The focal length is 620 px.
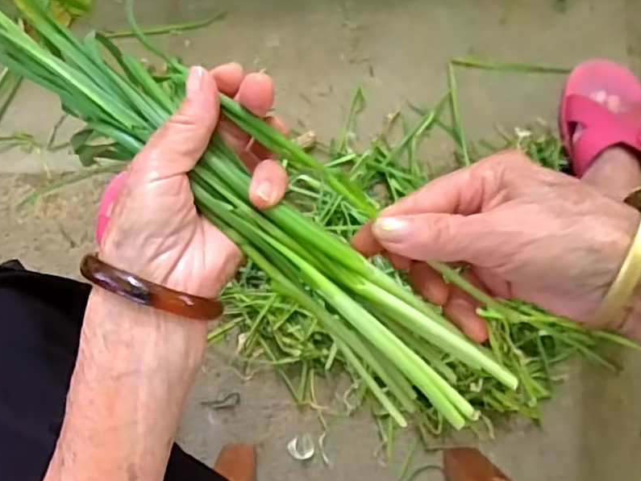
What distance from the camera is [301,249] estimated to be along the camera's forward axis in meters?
0.273

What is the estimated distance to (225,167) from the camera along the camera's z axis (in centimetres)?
27.5

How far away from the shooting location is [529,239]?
0.247 metres

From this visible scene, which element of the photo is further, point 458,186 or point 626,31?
point 626,31

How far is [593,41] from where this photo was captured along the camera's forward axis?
74.8cm

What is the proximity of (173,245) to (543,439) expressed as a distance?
0.593m

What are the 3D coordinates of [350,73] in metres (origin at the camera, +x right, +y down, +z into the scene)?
(0.030, -0.189, 0.722)

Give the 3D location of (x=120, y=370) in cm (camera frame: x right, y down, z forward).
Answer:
(-7.9, 5.1, 23.3)

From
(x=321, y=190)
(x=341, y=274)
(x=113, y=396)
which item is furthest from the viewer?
(x=321, y=190)

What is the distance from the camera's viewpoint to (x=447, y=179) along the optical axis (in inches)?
11.14

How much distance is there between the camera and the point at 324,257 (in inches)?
10.83

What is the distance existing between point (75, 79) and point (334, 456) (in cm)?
54.4

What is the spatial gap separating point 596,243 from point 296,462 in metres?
0.530

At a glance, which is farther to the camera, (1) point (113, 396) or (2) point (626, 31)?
(2) point (626, 31)

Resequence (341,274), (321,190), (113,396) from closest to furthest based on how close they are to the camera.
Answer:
1. (113,396)
2. (341,274)
3. (321,190)

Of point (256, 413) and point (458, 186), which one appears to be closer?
point (458, 186)

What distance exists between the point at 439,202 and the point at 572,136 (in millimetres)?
485

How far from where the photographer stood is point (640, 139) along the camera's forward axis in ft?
2.269

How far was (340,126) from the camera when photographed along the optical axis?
2.366 feet

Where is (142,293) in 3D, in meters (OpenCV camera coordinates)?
(-0.073, 0.022, 0.244)

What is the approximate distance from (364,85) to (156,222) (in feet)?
1.725

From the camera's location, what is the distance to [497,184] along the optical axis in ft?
0.886

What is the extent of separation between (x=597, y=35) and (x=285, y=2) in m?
0.349
